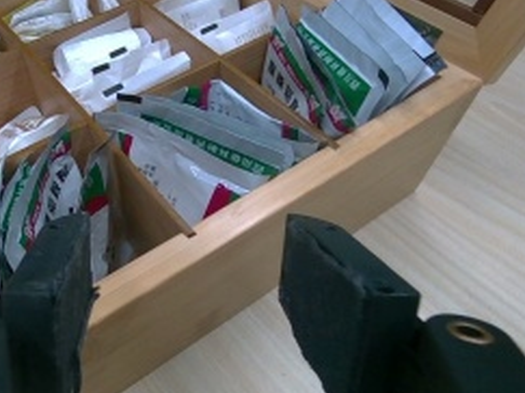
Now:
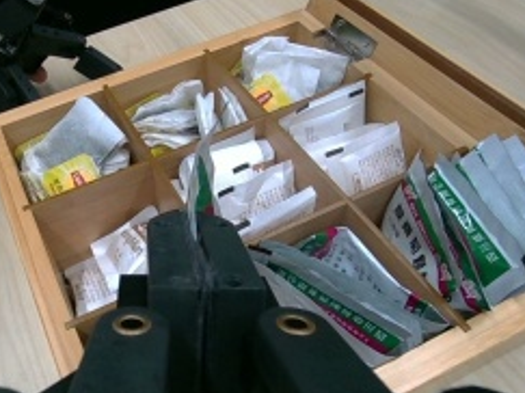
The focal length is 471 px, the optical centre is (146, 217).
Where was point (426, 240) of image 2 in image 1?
[295, 81]
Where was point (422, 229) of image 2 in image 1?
[291, 72]
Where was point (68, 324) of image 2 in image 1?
out of view
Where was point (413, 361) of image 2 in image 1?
[288, 179]
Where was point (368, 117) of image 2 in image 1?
[242, 3]
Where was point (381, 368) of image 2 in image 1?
[258, 189]
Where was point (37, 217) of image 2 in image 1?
out of view
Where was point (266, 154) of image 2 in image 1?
[144, 40]
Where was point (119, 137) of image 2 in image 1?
out of view
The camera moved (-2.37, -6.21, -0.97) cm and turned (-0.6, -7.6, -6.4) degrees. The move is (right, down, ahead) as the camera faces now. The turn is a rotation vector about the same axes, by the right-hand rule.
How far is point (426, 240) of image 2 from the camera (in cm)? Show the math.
In image 1: (295, 81)
Lens distortion: small
Corrected for the turn = (295, 81) rotated by (0.6, 7.6, 6.4) degrees = (383, 90)
Disparity in y = 90 − 240 = -150 px
Pixels from centre = 90 − 217 = -127 px
Depth = (focal length × move down − pixels from centre × move ahead) / disparity = (471 × (-6.21) − (-127) × (-0.97)) / (-150) = (-2924.91 − 123.19) / (-150) = -3048.1 / (-150) = 20.3 cm
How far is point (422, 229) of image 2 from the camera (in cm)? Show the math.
In image 1: (291, 72)
Lens distortion: small
Corrected for the turn = (291, 72) rotated by (0.6, 7.6, 6.4) degrees = (380, 80)
Disparity in y = 80 − 229 = -149 px
Pixels from centre = 80 − 217 = -137 px
Depth = (focal length × move down − pixels from centre × move ahead) / disparity = (471 × (-6.21) − (-137) × (-0.97)) / (-149) = (-2924.91 − 132.89) / (-149) = -3057.8 / (-149) = 20.5 cm
